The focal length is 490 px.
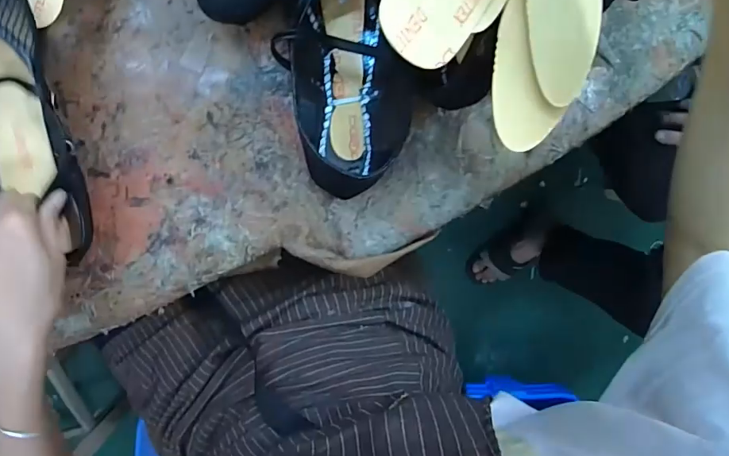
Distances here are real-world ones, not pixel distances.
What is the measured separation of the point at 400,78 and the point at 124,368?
1.377 feet

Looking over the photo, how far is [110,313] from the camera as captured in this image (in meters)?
0.42

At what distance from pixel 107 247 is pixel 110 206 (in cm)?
3.8

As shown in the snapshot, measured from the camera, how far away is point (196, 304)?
19.91 inches

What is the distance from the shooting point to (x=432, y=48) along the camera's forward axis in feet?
0.84

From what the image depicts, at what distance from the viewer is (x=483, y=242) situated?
3.731 feet

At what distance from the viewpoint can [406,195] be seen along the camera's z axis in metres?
0.42

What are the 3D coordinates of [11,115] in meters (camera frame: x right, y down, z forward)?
(-0.271, -0.082, 0.301)

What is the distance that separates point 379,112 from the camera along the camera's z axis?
1.289 feet

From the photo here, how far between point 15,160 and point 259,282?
283mm

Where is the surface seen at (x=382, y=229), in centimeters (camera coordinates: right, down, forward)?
(1.5, 0.1, 41.4)

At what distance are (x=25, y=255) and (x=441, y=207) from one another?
32.6cm

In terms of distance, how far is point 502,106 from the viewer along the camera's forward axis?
0.951 feet

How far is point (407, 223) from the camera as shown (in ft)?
1.37

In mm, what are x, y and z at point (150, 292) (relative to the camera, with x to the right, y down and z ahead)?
(-190, 63, 415)

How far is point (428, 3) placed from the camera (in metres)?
0.25

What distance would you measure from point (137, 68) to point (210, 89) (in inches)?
2.82
